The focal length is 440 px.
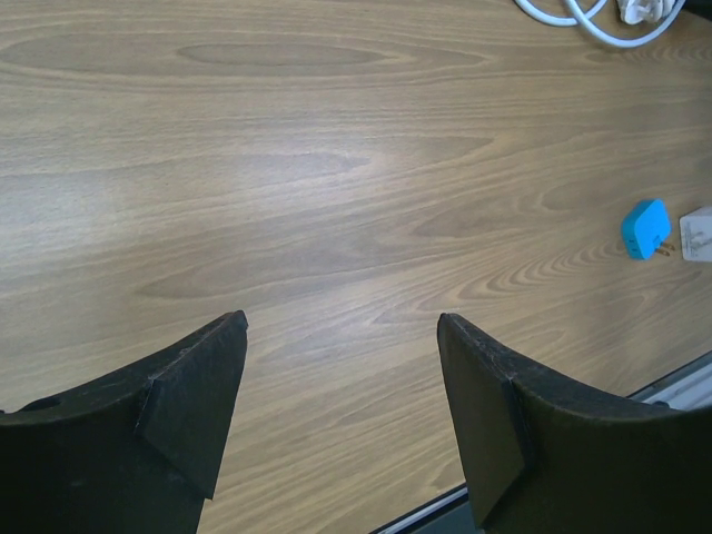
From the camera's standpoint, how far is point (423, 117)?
0.368 meters

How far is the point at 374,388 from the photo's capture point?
36.5 centimetres

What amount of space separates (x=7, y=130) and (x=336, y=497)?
0.339m

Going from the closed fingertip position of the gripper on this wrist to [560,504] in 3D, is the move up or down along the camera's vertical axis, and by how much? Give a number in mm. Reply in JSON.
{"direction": "down", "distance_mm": 20}

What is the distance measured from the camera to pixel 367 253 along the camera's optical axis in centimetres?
35.2

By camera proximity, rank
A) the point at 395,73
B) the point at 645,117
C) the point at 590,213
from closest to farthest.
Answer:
the point at 395,73 < the point at 590,213 < the point at 645,117

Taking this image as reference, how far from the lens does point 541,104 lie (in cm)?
43.0

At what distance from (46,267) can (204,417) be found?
206 mm

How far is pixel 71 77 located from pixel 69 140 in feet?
0.121

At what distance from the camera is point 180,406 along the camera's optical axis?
97 mm

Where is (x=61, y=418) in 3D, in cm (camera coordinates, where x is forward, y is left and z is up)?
(6.2, 4.3, -2.1)

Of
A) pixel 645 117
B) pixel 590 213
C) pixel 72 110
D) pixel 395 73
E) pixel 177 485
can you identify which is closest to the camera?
pixel 177 485

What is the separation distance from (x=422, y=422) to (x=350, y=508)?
0.309 ft

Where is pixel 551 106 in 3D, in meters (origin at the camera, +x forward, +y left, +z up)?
(0.437, -0.194, 0.169)

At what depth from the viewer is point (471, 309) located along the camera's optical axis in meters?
0.408

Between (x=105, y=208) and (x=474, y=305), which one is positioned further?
(x=474, y=305)

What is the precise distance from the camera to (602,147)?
0.478 meters

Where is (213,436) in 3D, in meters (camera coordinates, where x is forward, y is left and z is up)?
(0.118, 0.040, -0.045)

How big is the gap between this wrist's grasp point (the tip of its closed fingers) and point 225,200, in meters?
0.184

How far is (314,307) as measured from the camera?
1.097 feet

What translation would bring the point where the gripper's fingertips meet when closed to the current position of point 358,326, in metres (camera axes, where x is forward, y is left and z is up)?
(0.204, -0.005, -0.027)

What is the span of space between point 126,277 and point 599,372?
0.500 meters

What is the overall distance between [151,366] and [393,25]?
34.3cm

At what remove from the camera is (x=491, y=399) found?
96mm

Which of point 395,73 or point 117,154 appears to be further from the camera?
point 395,73

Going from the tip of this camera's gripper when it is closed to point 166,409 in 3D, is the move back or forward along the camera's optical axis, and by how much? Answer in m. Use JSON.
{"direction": "back", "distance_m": 0.059}

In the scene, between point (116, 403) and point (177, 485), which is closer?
point (116, 403)
